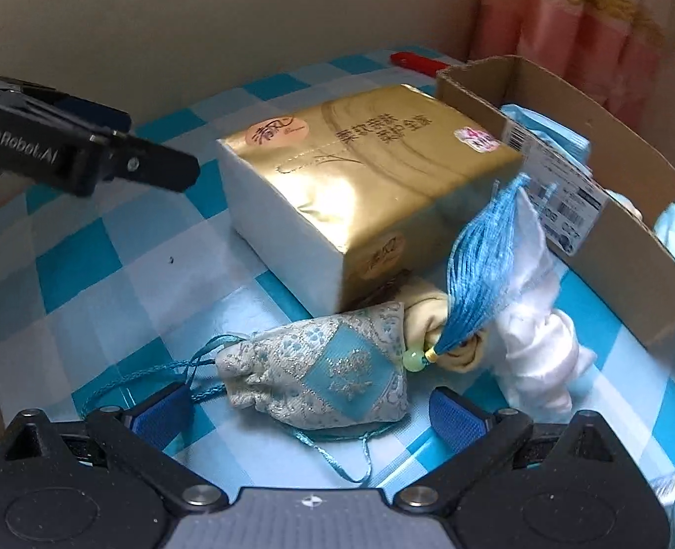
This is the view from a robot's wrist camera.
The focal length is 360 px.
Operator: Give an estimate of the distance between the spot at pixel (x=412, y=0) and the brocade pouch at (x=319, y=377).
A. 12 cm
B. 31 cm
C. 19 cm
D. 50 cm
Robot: D. 50 cm
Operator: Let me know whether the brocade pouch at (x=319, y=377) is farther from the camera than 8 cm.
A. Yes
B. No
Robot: A. Yes
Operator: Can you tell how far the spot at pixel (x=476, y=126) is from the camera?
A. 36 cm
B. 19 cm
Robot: B. 19 cm
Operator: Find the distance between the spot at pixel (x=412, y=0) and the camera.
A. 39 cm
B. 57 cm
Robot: A. 39 cm
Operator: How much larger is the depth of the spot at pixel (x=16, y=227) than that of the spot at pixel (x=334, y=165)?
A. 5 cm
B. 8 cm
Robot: A. 5 cm
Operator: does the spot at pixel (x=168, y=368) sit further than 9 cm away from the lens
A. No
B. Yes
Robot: B. Yes
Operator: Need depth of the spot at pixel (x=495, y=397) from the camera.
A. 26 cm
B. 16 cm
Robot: B. 16 cm
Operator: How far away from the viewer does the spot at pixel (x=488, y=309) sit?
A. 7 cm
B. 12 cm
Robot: B. 12 cm
